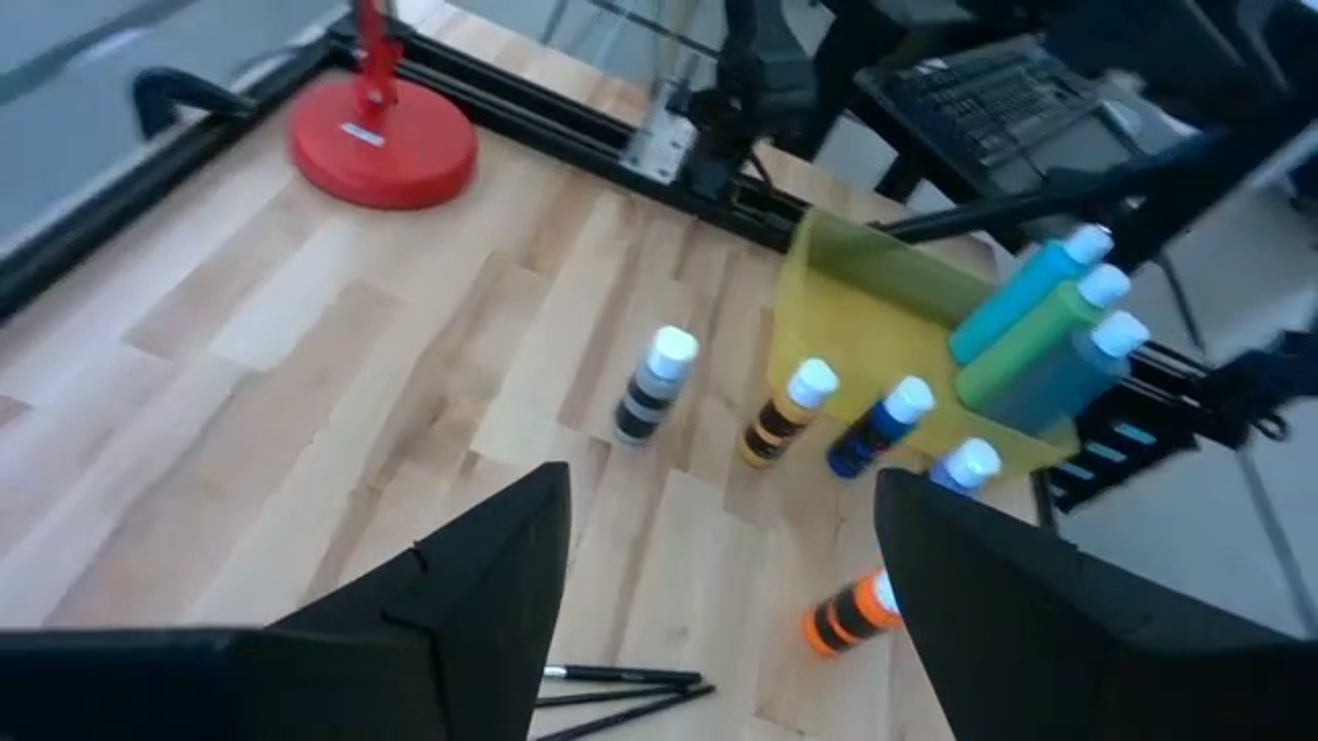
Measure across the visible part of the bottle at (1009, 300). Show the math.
Physical span ≈ 16.1 cm
Endpoints: (950, 347), (1102, 228)
Span in pixels = √((1102 - 950)² + (347 - 228)²) = 193 px
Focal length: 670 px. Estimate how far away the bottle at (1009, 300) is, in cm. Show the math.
Depth = focal length · physical span / span in pixels = 670 · 16.1 / 193 = 55.9 cm
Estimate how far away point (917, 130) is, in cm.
77.4
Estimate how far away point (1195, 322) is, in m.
2.63
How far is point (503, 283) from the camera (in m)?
0.53
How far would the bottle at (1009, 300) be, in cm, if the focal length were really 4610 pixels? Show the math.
Depth = focal length · physical span / span in pixels = 4610 · 16.1 / 193 = 384.6 cm
